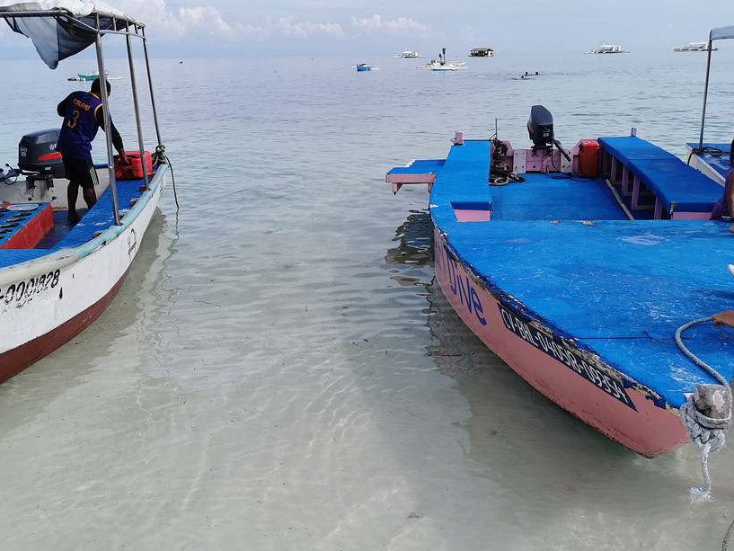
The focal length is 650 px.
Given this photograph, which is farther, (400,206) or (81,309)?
(400,206)

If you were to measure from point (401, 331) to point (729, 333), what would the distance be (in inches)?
123

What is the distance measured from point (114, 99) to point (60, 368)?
48.1 m

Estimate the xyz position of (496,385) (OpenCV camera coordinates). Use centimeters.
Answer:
(101, 85, 501)

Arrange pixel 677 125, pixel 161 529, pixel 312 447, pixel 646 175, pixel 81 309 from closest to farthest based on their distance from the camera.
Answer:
pixel 161 529
pixel 312 447
pixel 81 309
pixel 646 175
pixel 677 125

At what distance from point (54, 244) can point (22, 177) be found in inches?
120

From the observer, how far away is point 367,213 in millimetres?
10657

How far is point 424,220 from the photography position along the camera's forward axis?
1011 centimetres

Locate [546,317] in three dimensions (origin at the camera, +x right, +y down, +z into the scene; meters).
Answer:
(1.02, 0.24, 3.64)

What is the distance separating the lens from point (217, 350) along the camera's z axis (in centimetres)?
584

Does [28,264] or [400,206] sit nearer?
[28,264]

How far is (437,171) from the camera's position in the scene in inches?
338

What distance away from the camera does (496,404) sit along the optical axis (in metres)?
4.76

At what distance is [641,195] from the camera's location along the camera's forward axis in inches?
327

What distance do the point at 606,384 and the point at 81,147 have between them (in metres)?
6.32

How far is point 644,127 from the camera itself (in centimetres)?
2299

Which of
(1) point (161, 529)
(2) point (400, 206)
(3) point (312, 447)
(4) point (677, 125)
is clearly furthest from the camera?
(4) point (677, 125)

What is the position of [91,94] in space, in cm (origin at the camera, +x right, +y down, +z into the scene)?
(-322, -211, 759)

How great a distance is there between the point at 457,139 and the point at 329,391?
253 inches

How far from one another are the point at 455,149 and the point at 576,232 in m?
4.79

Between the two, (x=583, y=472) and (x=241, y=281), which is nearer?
(x=583, y=472)

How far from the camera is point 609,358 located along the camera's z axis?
3.18 m

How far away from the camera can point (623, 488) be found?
3.77 metres
